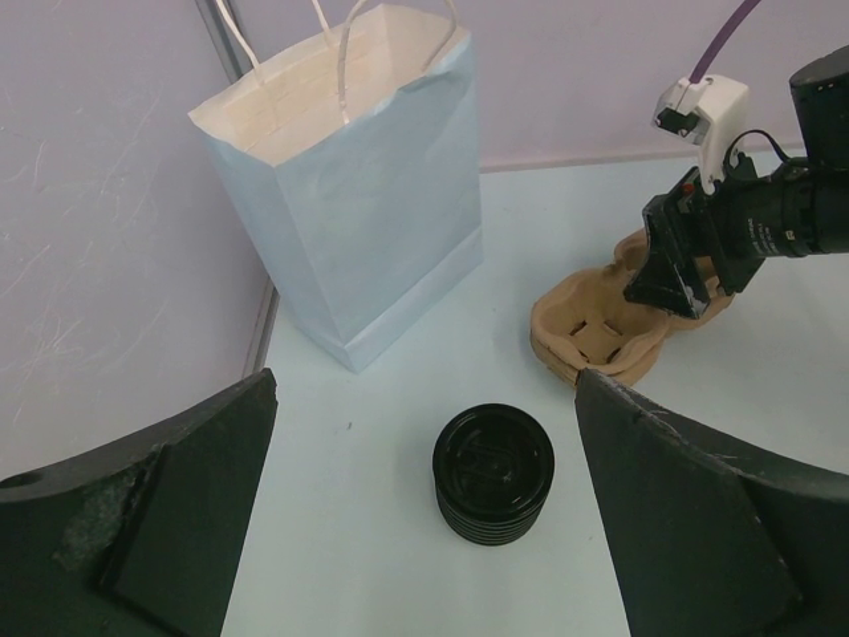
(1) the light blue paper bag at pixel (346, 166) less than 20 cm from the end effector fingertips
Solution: no
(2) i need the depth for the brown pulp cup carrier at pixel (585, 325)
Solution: approximately 50.4 cm
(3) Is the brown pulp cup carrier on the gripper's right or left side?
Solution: right
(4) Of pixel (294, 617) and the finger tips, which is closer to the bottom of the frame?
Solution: pixel (294, 617)
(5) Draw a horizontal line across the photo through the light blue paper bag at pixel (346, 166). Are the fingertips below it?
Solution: yes
